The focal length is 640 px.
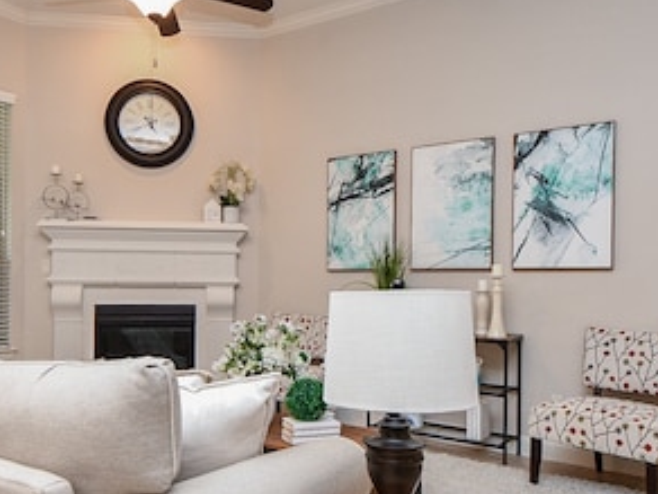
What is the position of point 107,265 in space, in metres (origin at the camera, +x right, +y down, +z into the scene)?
(-1.75, 0.15, 4.94)

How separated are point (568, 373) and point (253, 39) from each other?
11.8 ft

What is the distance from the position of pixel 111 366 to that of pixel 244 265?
4.04 m

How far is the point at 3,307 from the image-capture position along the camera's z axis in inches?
190

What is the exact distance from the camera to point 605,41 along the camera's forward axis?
3997 mm

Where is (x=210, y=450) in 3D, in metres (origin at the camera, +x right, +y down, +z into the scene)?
(-0.28, 0.47, 1.44)

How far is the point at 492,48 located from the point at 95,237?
319cm

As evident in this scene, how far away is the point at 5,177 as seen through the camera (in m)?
4.91

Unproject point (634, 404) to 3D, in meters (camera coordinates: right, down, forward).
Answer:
(1.58, 0.82, 3.35)

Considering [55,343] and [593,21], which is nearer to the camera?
[593,21]

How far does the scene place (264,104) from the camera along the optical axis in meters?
5.41

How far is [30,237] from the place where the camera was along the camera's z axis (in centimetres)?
495

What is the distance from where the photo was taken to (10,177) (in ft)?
16.1

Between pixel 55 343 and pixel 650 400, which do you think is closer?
pixel 650 400

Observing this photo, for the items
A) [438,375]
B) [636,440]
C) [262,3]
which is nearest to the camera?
[438,375]

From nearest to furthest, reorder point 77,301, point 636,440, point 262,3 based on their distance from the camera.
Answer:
point 636,440 < point 262,3 < point 77,301

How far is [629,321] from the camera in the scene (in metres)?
3.81

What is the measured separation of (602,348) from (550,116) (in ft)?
4.82

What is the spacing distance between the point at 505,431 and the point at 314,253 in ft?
6.41

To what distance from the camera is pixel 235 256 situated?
5198mm

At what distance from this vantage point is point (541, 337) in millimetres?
4070

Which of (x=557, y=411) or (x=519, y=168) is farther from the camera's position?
(x=519, y=168)

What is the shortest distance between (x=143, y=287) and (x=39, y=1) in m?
2.32
